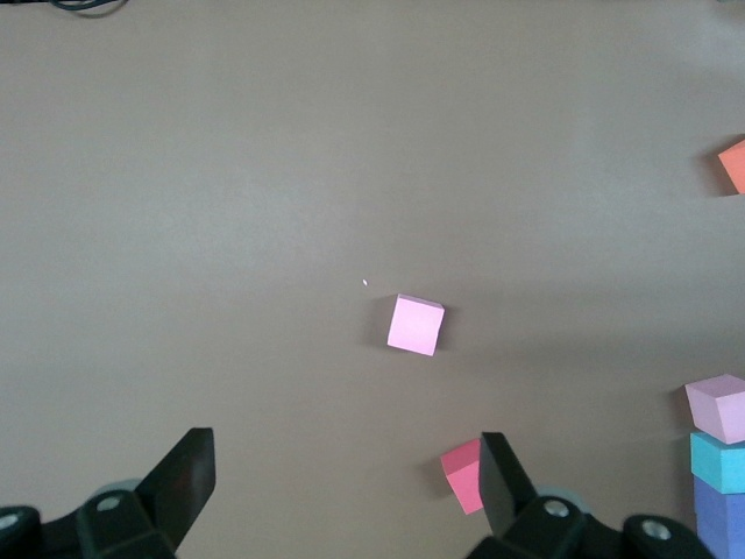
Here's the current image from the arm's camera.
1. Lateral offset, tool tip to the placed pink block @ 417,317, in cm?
right: 6.2
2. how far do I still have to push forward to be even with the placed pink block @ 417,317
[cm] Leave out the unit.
40.7
